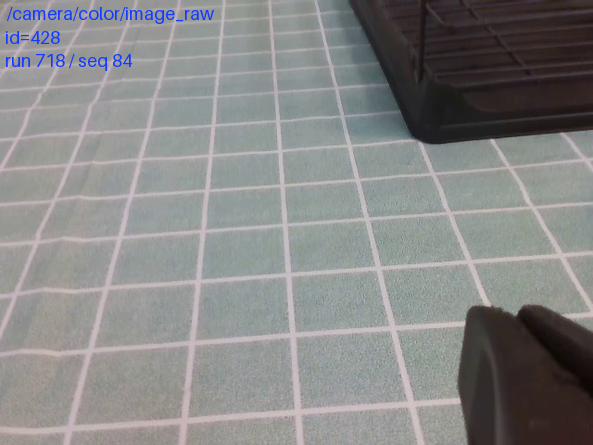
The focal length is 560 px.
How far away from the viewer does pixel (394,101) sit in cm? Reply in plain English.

The camera is 44.1 cm from pixel (394,101).

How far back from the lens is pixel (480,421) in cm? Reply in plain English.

It's 7.1 cm away.

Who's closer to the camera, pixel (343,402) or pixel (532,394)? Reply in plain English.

Pixel (532,394), it seems.

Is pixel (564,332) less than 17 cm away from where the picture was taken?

Yes

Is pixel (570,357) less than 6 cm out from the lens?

No

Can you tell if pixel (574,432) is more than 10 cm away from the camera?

No

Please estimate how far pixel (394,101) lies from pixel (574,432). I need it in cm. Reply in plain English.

Close to 39.6 cm.

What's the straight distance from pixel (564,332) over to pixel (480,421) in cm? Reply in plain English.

That's roughly 3.7 cm.

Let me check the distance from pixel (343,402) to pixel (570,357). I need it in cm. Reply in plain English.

That's roughly 17.0 cm.

